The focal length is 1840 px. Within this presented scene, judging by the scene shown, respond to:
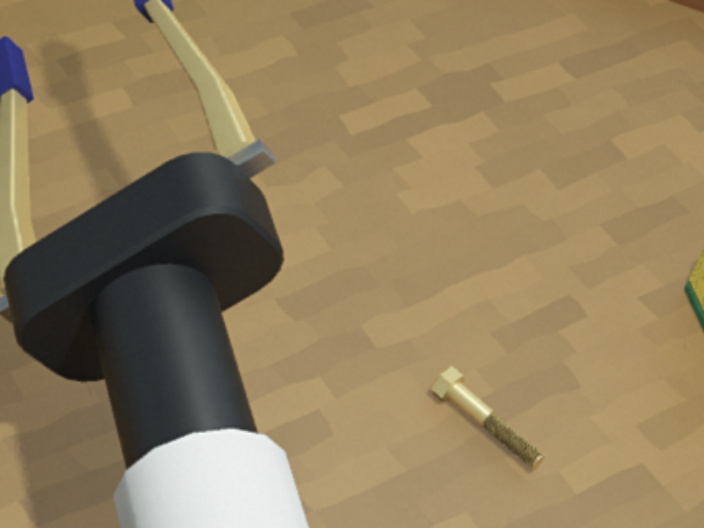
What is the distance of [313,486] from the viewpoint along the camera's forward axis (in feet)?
2.288

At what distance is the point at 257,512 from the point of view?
548mm

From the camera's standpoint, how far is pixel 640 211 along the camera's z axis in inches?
32.97

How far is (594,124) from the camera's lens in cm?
87.2

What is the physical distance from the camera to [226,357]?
1.973 ft

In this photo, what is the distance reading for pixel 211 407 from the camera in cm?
58.0

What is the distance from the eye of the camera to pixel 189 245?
61.8cm

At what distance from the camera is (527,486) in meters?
0.718

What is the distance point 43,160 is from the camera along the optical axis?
783 mm
